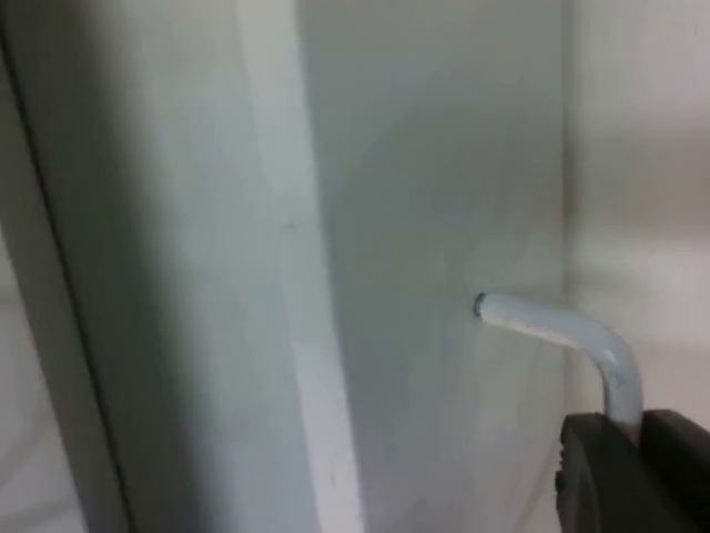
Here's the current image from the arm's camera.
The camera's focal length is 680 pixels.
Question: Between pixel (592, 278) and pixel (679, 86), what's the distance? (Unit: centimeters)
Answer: 4.9 centimeters

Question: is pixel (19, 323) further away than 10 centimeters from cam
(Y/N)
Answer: Y

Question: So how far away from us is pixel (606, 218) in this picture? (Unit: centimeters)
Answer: 16.3 centimeters

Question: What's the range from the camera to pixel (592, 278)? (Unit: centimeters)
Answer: 17.0 centimeters

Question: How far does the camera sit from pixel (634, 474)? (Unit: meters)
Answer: 0.095 meters

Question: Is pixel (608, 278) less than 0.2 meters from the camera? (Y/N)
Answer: Y

